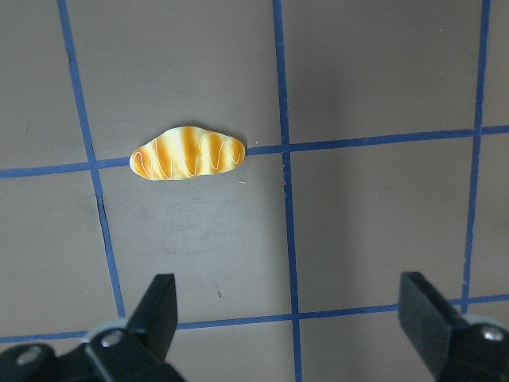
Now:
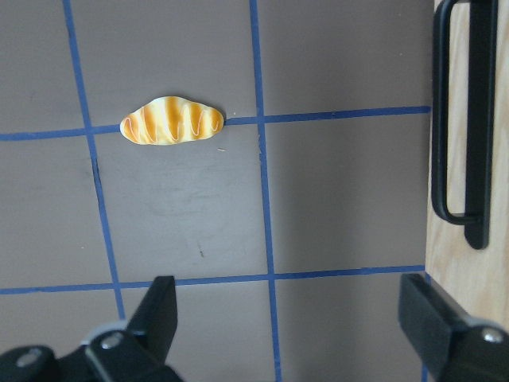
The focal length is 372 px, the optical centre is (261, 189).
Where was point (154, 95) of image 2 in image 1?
[167, 125]
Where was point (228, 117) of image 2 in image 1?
[250, 146]
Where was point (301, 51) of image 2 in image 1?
[330, 74]
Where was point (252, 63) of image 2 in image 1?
[276, 87]
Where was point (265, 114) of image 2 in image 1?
[290, 142]
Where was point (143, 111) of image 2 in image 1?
[156, 144]
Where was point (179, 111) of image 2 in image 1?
[197, 143]
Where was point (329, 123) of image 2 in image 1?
[360, 152]
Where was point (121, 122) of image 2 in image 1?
[130, 157]
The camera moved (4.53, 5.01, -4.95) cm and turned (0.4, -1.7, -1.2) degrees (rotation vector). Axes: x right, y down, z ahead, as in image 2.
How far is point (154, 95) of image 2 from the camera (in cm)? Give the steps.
Same point in image 1: (167, 125)
Lens distortion: small
With the camera's turn undone = (167, 125) rotated by (-0.4, 1.7, 1.2) degrees = (180, 126)
Parallax in y = 126 - 95 = 31 px
Pixels from centre = 126 - 189 = -63 px
Depth = (focal length * move down - pixels from centre * move ahead) / parallax = (372 * 5.01 - (-63) * (-4.95)) / 31 = (1863.72 - 311.85) / 31 = 1551.87 / 31 = 50.1 cm
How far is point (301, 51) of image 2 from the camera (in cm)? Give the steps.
Same point in image 1: (330, 74)
Lens distortion: small
With the camera's turn undone = (330, 74) rotated by (-0.4, 1.7, 1.2) degrees = (344, 78)
Parallax in x = 344 - 301 = 43 px
Pixels from centre = 344 - 261 = 83 px
Depth = (focal length * move right - pixels from centre * move ahead) / parallax = (372 * 4.53 - 83 * (-4.95)) / 43 = (1685.16 - (-410.85)) / 43 = 2096.01 / 43 = 48.7 cm
